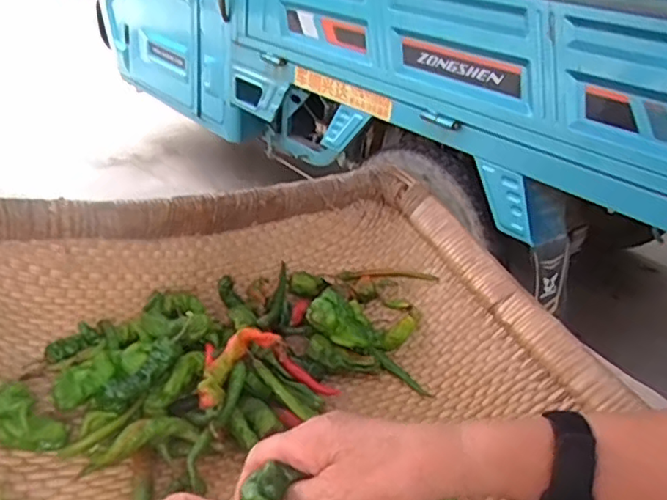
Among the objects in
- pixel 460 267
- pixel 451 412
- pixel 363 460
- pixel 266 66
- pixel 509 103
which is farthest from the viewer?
pixel 266 66

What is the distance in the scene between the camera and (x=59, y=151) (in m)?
2.18

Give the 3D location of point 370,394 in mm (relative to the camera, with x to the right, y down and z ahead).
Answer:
(37, 144, 589)

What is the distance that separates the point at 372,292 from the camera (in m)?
0.66

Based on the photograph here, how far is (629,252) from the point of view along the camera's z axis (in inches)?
76.57

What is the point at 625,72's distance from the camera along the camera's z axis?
0.91m

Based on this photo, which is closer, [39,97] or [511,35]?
[511,35]

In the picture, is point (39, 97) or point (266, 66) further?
point (39, 97)

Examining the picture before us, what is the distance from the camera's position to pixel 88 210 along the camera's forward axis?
0.56 m

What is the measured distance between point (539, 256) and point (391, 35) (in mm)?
535

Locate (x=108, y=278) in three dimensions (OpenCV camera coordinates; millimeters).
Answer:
(-230, 29, 603)

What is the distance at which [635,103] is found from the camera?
91.0 cm

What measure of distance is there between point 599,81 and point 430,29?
1.161ft

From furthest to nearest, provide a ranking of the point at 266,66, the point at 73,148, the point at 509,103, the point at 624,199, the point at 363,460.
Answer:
the point at 73,148 → the point at 266,66 → the point at 509,103 → the point at 624,199 → the point at 363,460

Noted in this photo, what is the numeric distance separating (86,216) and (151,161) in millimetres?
1742

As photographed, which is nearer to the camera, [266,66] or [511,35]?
[511,35]

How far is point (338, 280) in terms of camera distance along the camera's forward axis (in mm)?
697

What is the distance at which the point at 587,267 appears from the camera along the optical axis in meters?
1.76

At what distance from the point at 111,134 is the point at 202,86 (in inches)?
24.49

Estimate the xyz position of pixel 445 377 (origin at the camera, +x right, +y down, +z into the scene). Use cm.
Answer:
(11.4, 12.9, 59.8)

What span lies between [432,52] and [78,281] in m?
0.83

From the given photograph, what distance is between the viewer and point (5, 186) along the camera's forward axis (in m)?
1.93

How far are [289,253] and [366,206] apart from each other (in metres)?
0.12
